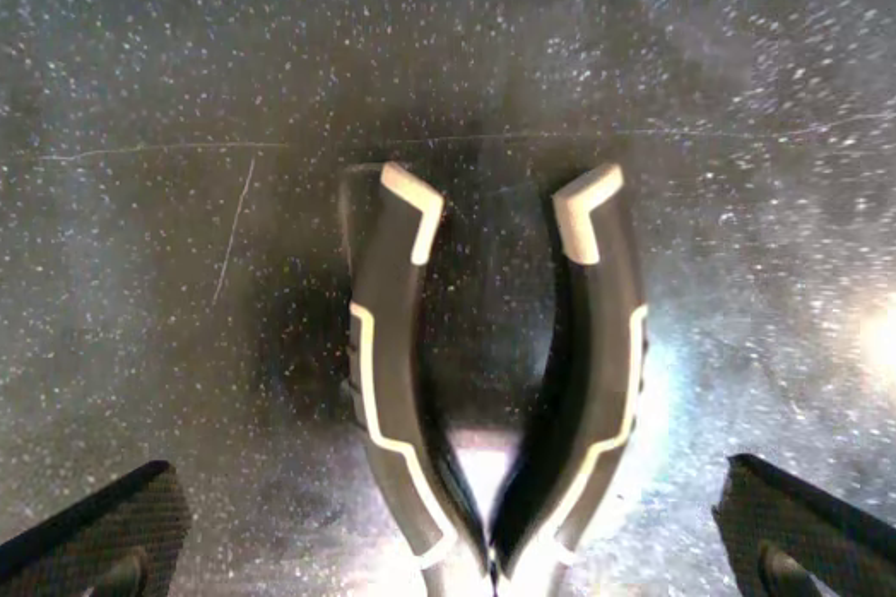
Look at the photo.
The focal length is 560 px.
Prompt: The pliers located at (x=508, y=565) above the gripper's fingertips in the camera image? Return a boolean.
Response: false

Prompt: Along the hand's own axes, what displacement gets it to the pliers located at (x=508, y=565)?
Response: right 0.5 inches / down 1.0 inches / forward 0.3 inches

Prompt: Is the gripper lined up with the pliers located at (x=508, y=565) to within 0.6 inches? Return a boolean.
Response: false

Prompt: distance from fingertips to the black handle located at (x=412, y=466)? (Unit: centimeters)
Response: 1 centimeter

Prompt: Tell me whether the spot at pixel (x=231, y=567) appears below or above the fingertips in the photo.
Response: below

